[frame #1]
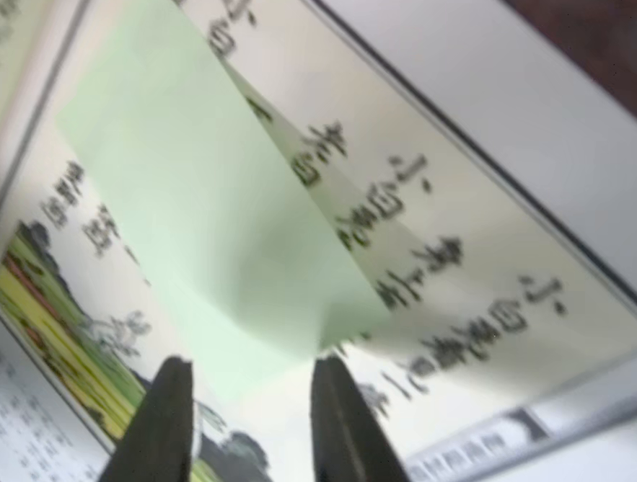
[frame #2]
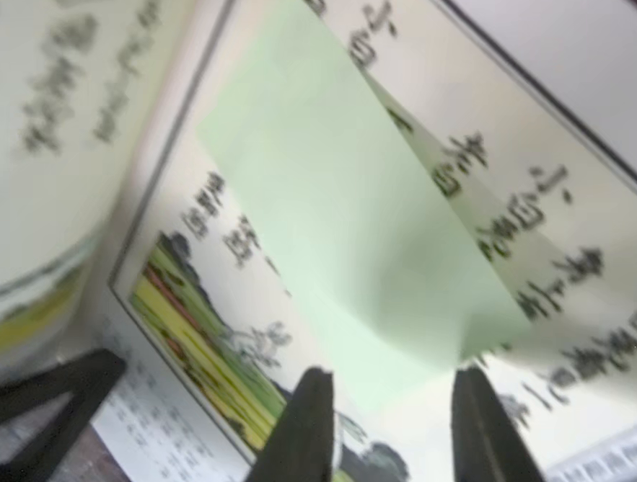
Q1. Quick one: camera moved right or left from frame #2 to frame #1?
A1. right

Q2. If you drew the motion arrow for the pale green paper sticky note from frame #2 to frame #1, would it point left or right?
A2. left

